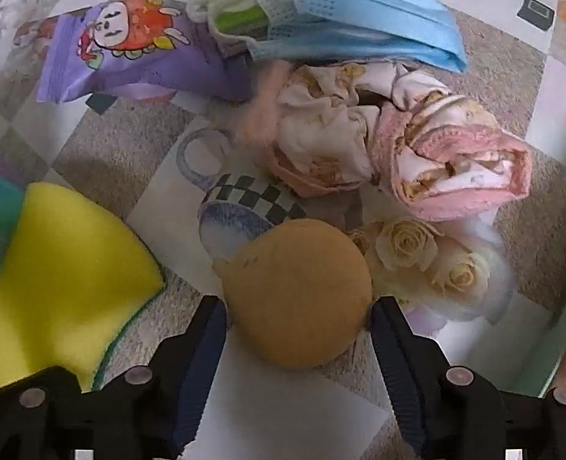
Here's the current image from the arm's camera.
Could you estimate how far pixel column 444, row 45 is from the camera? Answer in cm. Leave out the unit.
12.5
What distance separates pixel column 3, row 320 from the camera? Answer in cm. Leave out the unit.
11.8
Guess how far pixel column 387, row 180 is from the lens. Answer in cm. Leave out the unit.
11.7
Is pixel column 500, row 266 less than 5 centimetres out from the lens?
Nope.
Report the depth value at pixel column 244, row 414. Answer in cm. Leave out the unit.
12.7
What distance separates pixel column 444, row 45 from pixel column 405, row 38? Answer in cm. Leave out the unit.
1.6
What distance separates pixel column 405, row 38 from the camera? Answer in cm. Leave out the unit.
12.8
